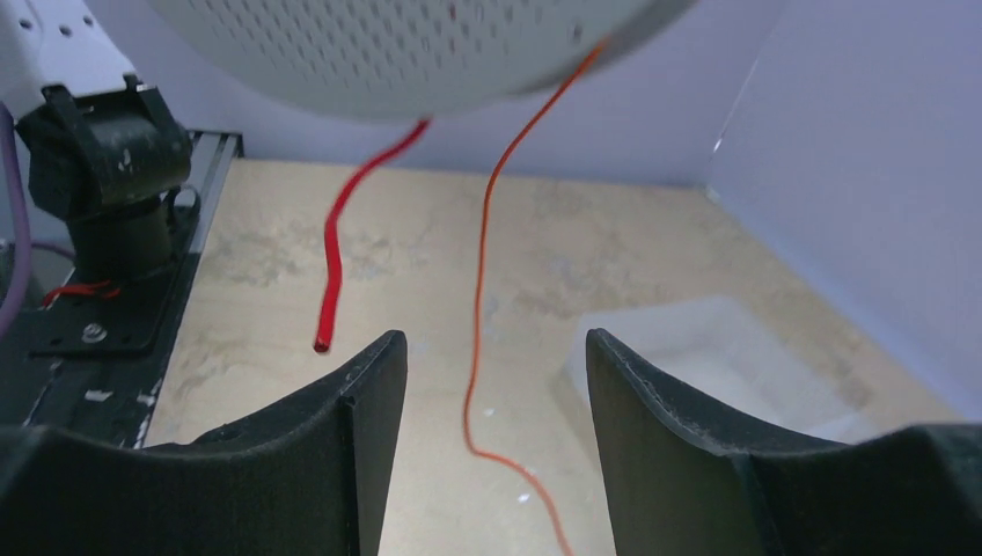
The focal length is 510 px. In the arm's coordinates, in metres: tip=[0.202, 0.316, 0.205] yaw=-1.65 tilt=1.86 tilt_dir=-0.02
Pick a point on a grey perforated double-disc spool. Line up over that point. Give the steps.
Grey perforated double-disc spool: at (352, 58)
Going straight down, the gripper lands at: (494, 337)
Offset right in the picture ~ -0.046 m
Offset up in the picture ~ 0.013 m
Picture right, in the arm's axes = (cos(yaw), sin(yaw)) = (cos(-1.65), sin(-1.65)) = (-0.079, -0.997)
Picture up, in the arm's axes = (-sin(yaw), cos(yaw)) = (0.997, -0.079)
Move = offset right * picture right + offset up * picture up = -0.046 * (-0.079, -0.997) + 0.013 * (0.997, -0.079) = (0.017, 0.045) m
Target = tip + move = (0.202, 0.316) + (0.017, 0.045) = (0.219, 0.361) m
Distance to move = sqrt(0.017**2 + 0.045**2) = 0.048 m
Lined up already (within 0.02 m)? 0.048 >= 0.02, so no
